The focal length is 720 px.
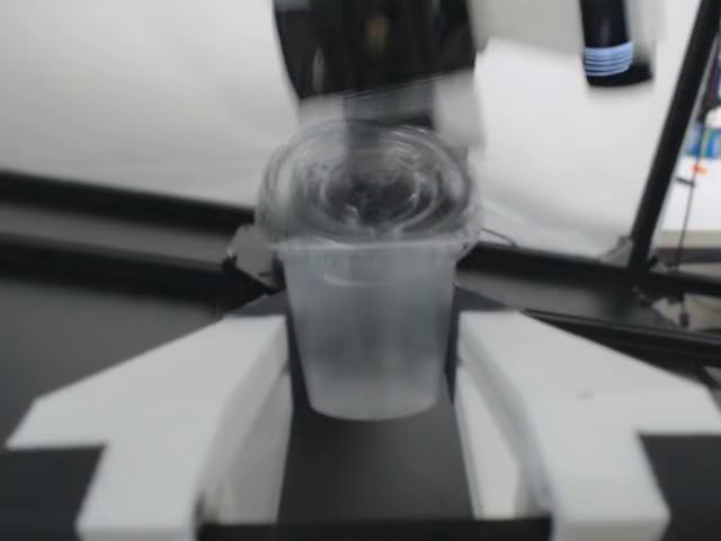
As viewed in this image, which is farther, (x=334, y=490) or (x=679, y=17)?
(x=679, y=17)

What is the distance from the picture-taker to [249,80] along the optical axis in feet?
2.766

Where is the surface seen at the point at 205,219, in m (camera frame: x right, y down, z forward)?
(-0.176, -0.047, 0.716)

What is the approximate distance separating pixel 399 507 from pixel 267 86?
0.615 m

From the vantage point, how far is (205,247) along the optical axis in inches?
25.56

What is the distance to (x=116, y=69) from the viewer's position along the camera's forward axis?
2.623 ft

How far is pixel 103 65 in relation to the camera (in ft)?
2.605

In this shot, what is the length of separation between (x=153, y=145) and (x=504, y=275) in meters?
0.437

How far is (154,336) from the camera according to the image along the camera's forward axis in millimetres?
477

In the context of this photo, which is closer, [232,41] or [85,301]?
[85,301]

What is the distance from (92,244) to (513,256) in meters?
0.402

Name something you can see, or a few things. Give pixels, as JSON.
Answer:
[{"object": "cup", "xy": [372, 338]}, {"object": "domed lid", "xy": [367, 186]}]

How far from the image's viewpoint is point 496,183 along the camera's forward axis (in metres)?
0.873

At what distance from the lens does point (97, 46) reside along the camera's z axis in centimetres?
78.4

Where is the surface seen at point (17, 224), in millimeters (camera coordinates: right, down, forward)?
(-320, -37, 628)

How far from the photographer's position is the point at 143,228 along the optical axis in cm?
67.1

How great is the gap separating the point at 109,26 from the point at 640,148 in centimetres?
59.9

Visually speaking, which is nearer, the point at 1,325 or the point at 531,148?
the point at 1,325
